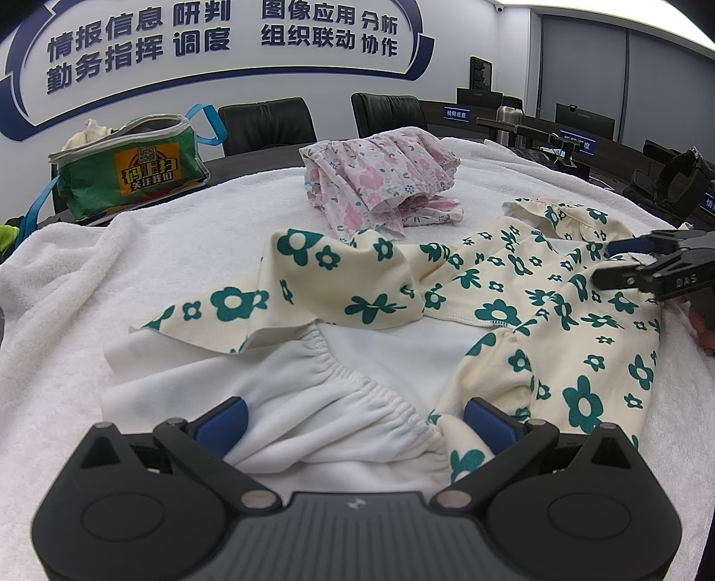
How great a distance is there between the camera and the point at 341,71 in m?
2.303

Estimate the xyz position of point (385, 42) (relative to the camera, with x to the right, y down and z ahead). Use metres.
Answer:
(0.287, -2.690, 2.311)

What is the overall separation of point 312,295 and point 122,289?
195 millimetres

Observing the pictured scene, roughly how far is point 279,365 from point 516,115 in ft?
4.950

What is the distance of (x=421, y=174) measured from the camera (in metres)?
0.340

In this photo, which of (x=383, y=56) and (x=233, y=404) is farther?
(x=383, y=56)

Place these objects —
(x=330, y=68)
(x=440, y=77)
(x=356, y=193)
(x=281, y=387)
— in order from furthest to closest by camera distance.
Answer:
(x=440, y=77) → (x=330, y=68) → (x=356, y=193) → (x=281, y=387)

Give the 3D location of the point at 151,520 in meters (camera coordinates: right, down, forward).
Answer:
(-0.038, 0.037, 0.045)

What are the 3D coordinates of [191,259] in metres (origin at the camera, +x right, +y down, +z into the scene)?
(-0.153, -0.059, 0.280)

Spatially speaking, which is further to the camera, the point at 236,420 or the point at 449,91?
the point at 449,91

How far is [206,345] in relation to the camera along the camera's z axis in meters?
0.153

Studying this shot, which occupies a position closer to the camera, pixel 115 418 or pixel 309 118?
pixel 115 418

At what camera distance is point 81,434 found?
4.94 inches

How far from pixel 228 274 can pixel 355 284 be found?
13.6 cm

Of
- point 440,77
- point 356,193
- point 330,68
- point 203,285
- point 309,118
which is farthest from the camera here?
point 440,77

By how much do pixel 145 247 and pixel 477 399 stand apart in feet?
1.169

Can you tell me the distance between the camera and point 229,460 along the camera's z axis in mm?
110

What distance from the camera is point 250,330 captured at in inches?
5.68

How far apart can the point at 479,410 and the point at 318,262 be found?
105mm

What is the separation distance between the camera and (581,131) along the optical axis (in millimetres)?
1710

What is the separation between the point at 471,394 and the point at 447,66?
13.500 feet

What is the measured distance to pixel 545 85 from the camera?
300.2 cm

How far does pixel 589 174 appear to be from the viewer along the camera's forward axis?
84.1 cm
